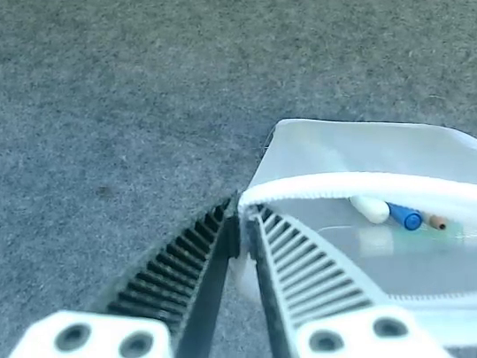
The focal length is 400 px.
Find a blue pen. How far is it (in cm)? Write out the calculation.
Pixel: (408, 218)
Endpoints: (390, 214), (422, 223)
Apparent size = sqrt((422 - 390)**2 + (223 - 214)**2) = 33 px
Physical size ~ 2.0 cm
Distance from the camera = focal length * physical size / apparent size = 400 * 2.0 / 33 = 24.2 cm
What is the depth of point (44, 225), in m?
0.277
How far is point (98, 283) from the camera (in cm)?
26.6
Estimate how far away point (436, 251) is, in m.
0.248
